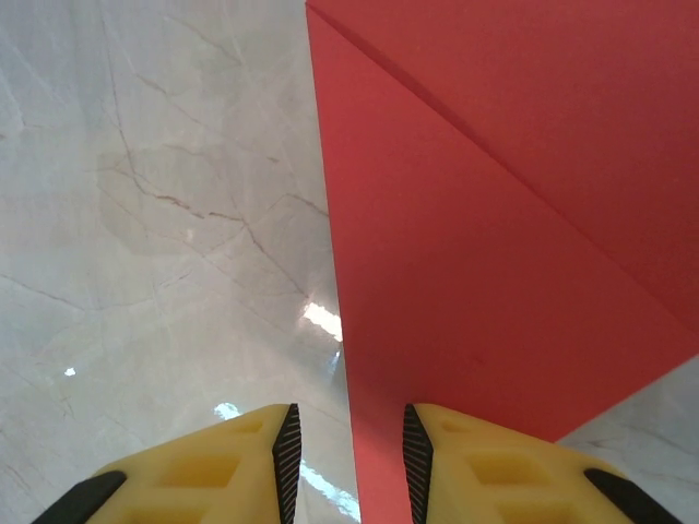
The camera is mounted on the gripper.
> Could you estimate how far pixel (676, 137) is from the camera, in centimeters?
Approx. 6.9 centimeters
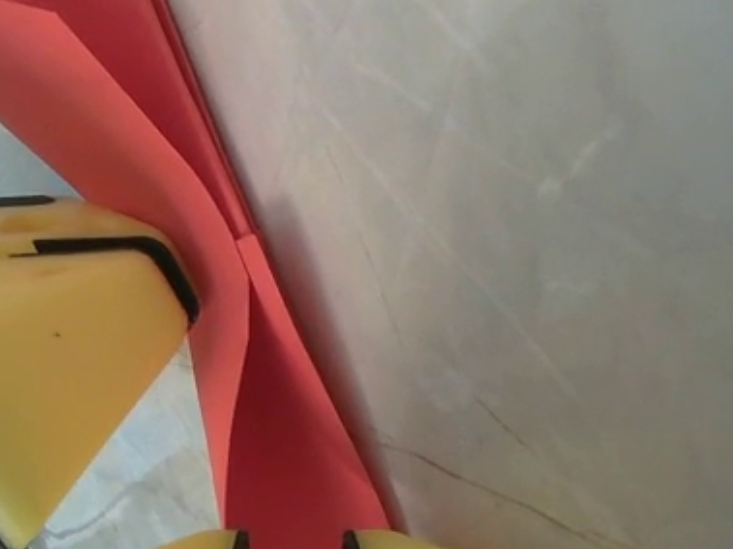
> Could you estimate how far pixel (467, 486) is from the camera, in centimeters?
Approx. 8.6 centimeters
